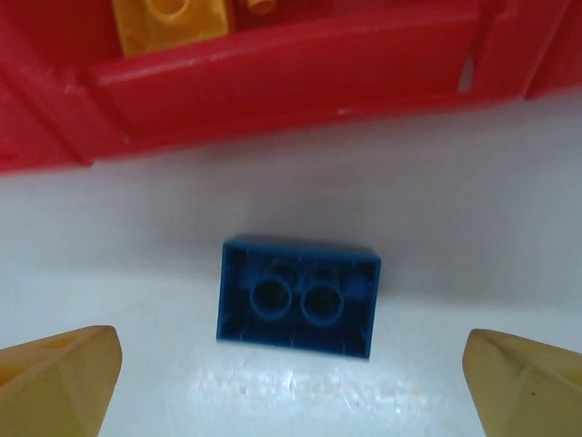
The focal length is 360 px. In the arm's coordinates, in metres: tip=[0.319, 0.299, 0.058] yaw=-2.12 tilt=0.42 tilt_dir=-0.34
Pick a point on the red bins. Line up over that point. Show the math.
Red bins: pixel (273, 82)
Spot straight below the gripper: (300, 319)
Offset right in the picture ≈ -0.005 m
Offset up in the picture ≈ 0.066 m
Picture right, in the arm's axes = (cos(yaw), sin(yaw)) = (cos(-2.12), sin(-2.12)) = (-0.522, -0.853)
Picture up, in the arm's axes = (-sin(yaw), cos(yaw)) = (0.853, -0.522)
Move = offset right × picture right + offset up × picture up = -0.005 × (-0.522, -0.853) + 0.066 × (0.853, -0.522) = (0.059, -0.030) m
Target = tip + move = (0.319, 0.299) + (0.059, -0.030) = (0.378, 0.269) m
Distance to move = √(0.059² + (-0.030)²) = 0.066 m
Lined up before moving (within 0.02 m)? 0.066 ≥ 0.02, so no
